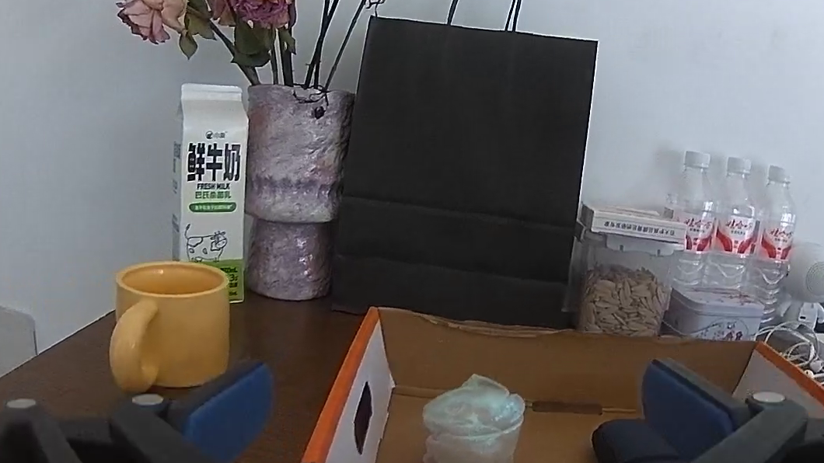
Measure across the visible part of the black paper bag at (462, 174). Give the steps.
Actual span ≈ 25.6 cm
Endpoints: (343, 162), (580, 186)
Span in the image = sqrt((580 - 343)^2 + (186 - 162)^2) = 238 px
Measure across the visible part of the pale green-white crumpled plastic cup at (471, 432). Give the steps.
Actual span ≈ 5.9 cm
Endpoints: (421, 421), (518, 442)
Span in the image = sqrt((518 - 421)^2 + (442 - 421)^2) = 99 px
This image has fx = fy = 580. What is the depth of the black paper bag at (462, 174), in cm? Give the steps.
Distance = focal length * actual span / span in the image = 580 * 25.6 / 238 = 62.4 cm
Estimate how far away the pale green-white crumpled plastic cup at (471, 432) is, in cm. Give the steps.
Distance = focal length * actual span / span in the image = 580 * 5.9 / 99 = 34.6 cm
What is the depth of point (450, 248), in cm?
62.6
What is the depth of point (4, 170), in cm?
73.8
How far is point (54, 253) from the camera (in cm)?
75.5
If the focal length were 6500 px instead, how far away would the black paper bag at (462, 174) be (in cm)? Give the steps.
Distance = focal length * actual span / span in the image = 6500 * 25.6 / 238 = 699.2 cm
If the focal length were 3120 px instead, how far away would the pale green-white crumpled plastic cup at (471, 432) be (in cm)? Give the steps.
Distance = focal length * actual span / span in the image = 3120 * 5.9 / 99 = 185.9 cm
